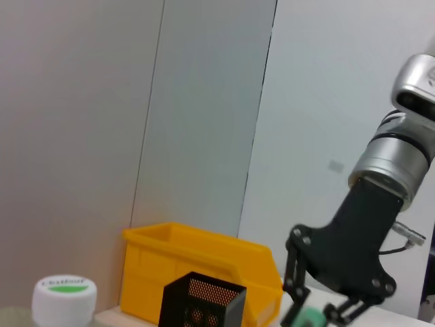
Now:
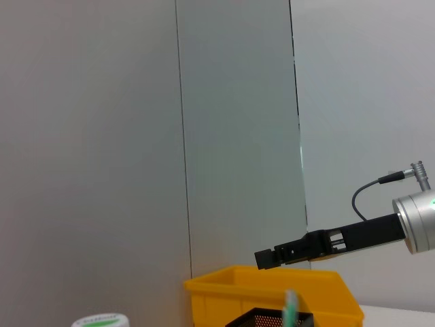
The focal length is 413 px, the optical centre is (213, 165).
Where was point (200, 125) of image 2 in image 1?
[170, 76]
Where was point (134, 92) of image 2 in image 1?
[110, 26]
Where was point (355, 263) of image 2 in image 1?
[280, 237]
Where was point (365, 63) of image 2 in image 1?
[337, 52]
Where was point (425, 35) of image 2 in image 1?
[400, 40]
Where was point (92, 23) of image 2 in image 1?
out of view
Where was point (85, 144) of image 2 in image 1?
[49, 72]
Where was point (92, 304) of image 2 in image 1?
[27, 240]
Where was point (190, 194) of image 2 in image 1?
[146, 145]
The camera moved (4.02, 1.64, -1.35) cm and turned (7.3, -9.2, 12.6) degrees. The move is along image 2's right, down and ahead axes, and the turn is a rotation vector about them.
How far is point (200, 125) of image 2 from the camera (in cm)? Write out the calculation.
Match in image 1: (170, 76)
Lens distortion: small
Corrected for the turn = (170, 76) rotated by (-7.3, 9.2, -12.6) degrees = (224, 134)
Parallax in x = 224 - 200 = 24 px
Pixels from centre = 224 - 213 = 11 px
Depth = (focal length · move right - pixels from centre · move ahead) / parallax = (413 · 4.02 - 11 · (-1.35)) / 24 = (1660.26 - (-14.85)) / 24 = 1675.11 / 24 = 69.8 cm
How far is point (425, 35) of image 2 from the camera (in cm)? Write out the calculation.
Match in image 1: (400, 40)
Lens distortion: small
Corrected for the turn = (400, 40) rotated by (-7.3, 9.2, -12.6) degrees = (448, 41)
Parallax in x = 448 - 425 = 23 px
Pixels from centre = 448 - 213 = 235 px
Depth = (focal length · move right - pixels from centre · move ahead) / parallax = (413 · 4.02 - 235 · (-1.35)) / 23 = (1660.26 - (-317.25)) / 23 = 1977.51 / 23 = 86.0 cm
